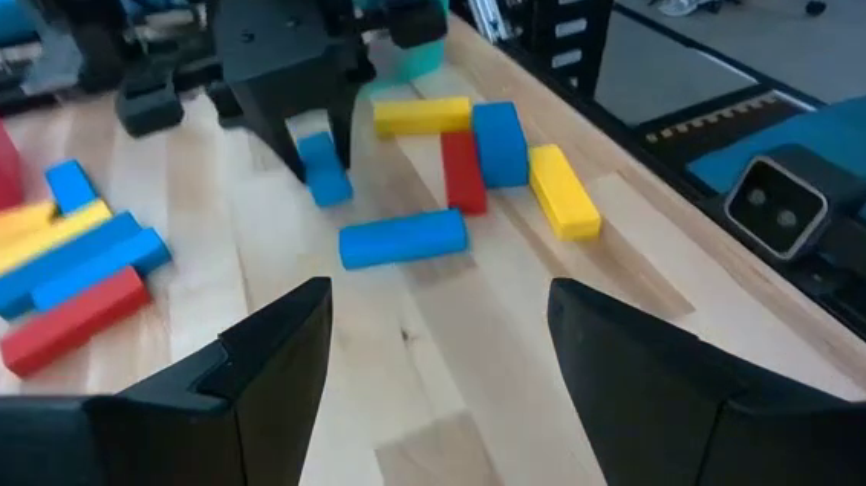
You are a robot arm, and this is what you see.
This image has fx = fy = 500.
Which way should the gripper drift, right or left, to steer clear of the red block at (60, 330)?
right

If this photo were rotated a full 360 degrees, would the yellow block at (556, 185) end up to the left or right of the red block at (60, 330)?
right

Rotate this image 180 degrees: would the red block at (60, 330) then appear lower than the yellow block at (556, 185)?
no

